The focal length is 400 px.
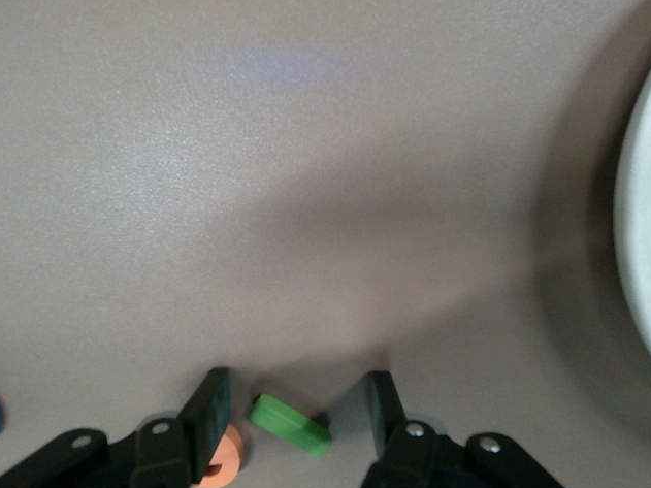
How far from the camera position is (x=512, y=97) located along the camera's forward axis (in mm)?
137

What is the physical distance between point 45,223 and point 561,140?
188 mm

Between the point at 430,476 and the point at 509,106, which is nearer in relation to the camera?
the point at 430,476

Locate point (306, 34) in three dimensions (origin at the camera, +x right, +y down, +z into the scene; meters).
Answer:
(-0.006, -0.071, 0.136)

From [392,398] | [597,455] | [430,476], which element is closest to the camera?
[430,476]

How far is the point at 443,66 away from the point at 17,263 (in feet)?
0.561

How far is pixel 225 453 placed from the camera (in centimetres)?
14.9

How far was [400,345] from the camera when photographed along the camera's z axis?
151 mm

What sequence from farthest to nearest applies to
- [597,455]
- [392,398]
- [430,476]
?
[597,455]
[392,398]
[430,476]

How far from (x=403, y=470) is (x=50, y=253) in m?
0.143

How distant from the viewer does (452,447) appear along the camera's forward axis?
0.369 ft

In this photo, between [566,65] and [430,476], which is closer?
[430,476]

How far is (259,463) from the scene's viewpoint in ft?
0.522

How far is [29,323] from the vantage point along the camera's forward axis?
0.152 metres

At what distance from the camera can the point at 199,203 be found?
145mm

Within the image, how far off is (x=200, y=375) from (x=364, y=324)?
67 millimetres

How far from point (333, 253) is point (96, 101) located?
0.100m

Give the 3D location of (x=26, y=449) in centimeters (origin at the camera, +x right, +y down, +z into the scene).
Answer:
(-12.0, 8.3, 16.0)

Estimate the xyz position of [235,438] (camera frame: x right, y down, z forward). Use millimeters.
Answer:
(-34, 75, 151)

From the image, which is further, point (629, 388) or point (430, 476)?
point (629, 388)

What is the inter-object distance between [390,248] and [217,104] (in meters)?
0.080

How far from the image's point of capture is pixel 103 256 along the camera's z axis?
5.83 inches

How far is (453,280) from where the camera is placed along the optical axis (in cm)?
14.7
